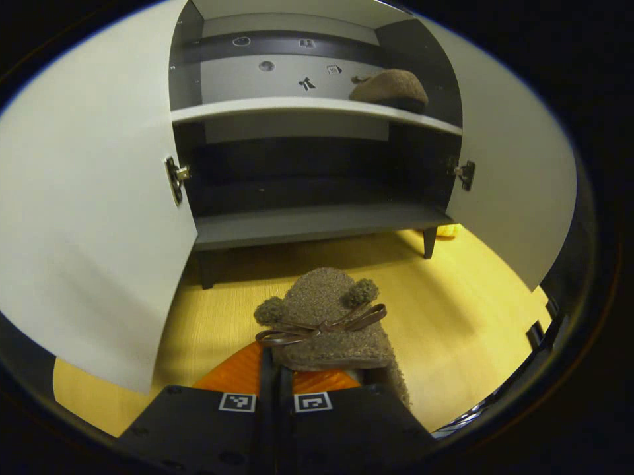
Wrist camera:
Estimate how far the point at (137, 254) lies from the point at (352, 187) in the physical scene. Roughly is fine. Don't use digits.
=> forty-three centimetres
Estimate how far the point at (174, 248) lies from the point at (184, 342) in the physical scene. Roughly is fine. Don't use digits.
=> eighteen centimetres
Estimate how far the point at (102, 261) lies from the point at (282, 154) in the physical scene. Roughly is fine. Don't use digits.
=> forty-six centimetres
